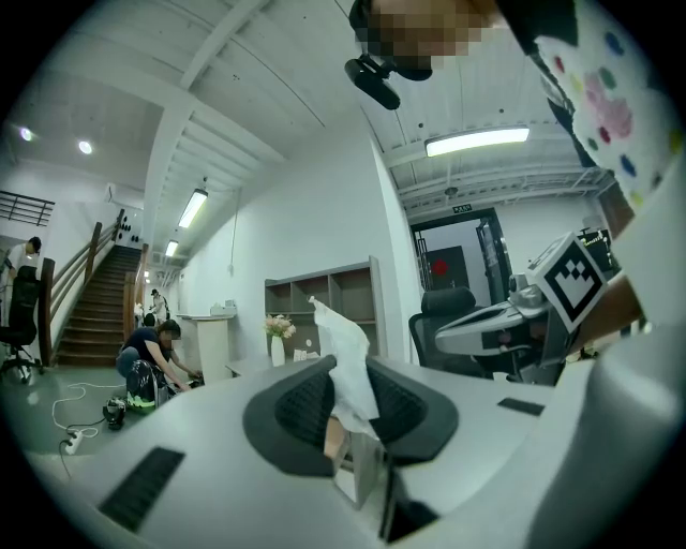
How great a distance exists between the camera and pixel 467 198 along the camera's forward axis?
2.458 m

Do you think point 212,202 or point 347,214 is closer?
point 347,214

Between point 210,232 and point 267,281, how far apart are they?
2.668 meters

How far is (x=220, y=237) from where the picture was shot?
7.333 ft

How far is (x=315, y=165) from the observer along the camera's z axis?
4.215 feet

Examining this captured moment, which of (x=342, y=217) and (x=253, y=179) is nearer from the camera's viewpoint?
(x=342, y=217)

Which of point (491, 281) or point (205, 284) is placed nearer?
point (205, 284)

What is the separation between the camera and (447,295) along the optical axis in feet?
3.154

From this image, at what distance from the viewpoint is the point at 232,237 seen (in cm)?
196.5

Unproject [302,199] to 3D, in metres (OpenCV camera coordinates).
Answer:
(-0.367, -0.632, 1.290)

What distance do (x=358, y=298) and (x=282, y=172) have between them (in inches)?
63.21

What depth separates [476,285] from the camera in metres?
2.970

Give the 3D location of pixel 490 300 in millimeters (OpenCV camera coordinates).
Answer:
(3112, 587, 2763)

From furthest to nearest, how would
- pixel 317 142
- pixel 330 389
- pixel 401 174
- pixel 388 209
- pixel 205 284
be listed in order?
pixel 205 284, pixel 401 174, pixel 317 142, pixel 388 209, pixel 330 389

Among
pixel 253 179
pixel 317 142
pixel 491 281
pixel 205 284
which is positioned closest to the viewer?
pixel 317 142

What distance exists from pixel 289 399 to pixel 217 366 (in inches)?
68.41

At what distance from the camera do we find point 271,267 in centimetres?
138.2

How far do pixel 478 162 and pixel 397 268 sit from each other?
2.391 m

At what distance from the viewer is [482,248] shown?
2912mm

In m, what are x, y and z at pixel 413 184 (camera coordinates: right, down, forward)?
(1.087, -1.428, 2.298)

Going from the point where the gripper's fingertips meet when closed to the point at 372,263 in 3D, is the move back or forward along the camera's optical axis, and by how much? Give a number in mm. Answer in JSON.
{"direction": "forward", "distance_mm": 682}

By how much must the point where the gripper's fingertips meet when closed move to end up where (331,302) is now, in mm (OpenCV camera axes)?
(-84, 109, 766)

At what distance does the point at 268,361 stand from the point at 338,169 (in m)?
1.518

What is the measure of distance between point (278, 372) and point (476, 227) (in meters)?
4.386

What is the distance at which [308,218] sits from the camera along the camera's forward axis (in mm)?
1222

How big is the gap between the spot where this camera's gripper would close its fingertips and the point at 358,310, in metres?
0.830

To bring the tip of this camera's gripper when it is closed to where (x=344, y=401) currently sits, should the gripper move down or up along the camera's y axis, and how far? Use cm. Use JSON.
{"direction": "down", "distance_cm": 3.1}
